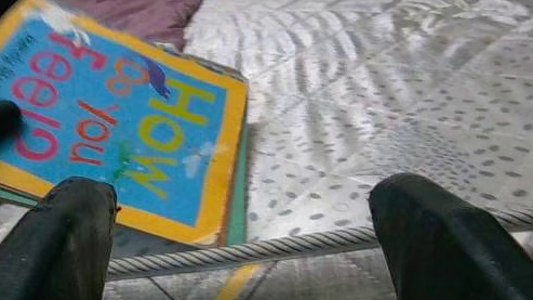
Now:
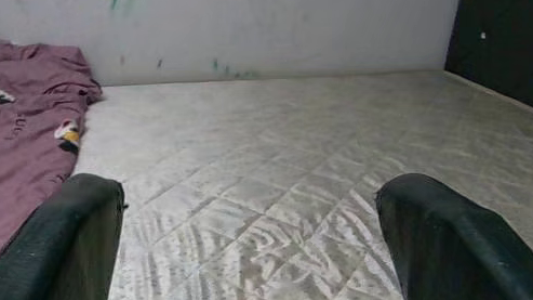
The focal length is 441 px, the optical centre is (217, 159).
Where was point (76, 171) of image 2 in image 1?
[202, 6]
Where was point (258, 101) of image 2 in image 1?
out of view
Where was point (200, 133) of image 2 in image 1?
out of view
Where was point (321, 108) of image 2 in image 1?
out of view
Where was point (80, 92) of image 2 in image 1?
out of view
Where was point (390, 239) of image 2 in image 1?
on the gripper
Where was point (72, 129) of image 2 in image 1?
out of view
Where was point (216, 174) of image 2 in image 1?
out of view
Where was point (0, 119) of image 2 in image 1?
out of view
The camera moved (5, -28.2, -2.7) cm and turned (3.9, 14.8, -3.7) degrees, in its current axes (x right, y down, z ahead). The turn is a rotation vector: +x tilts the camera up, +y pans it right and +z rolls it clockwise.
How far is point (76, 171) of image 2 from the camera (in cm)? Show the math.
In image 1: (202, 6)
Lens distortion: small
Corrected for the turn = (202, 6) rotated by (-3.9, -14.8, 3.7) degrees = (95, 29)
Shift in y = 29 − 171 = -142 px
Pixels from centre = 29 − 159 = -130 px
Depth = (focal length × move down − pixels from centre × move ahead) ÷ shift = (441 × (-28.2) − (-130) × (-2.7)) ÷ (-142) = (-12436.2 − 351) ÷ (-142) = -12787.2 ÷ (-142) = 90.1 cm
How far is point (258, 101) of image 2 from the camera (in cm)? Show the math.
In image 1: out of view, so can't triangulate
Depth ≈ 126.7 cm
